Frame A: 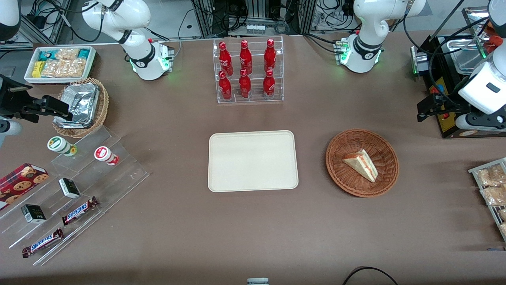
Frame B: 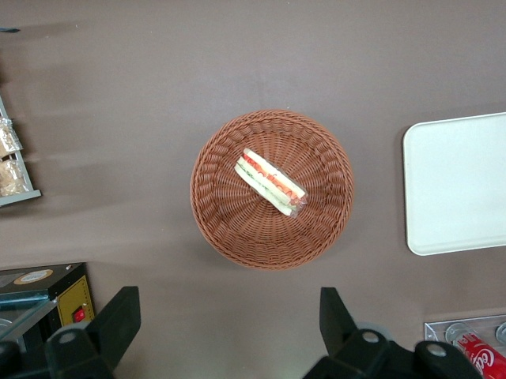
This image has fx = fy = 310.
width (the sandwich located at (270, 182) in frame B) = 5 cm
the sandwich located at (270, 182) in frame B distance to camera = 50 cm
